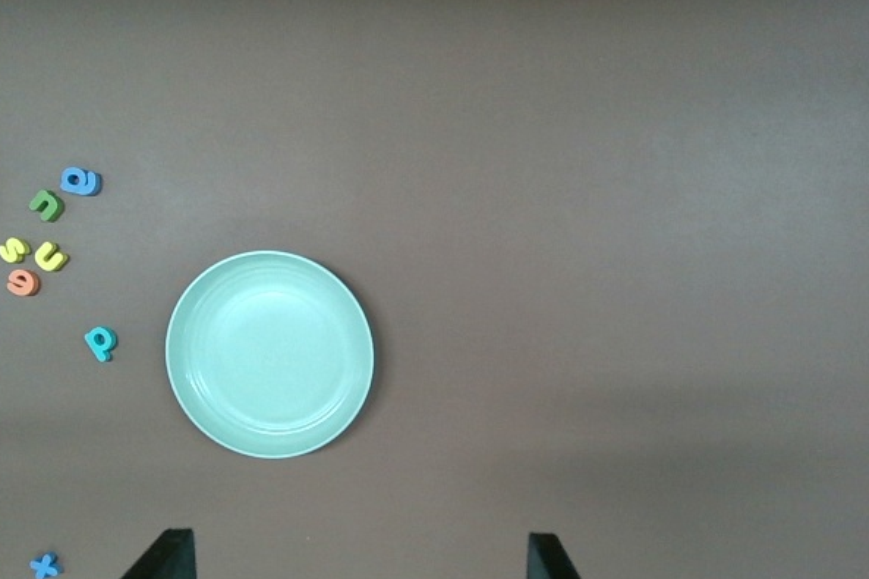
1. How do I reposition the tool tip sideways and up or down so it's aimed at the blue plate located at (268, 337)?
Just 11.6 cm left and 1.6 cm up.
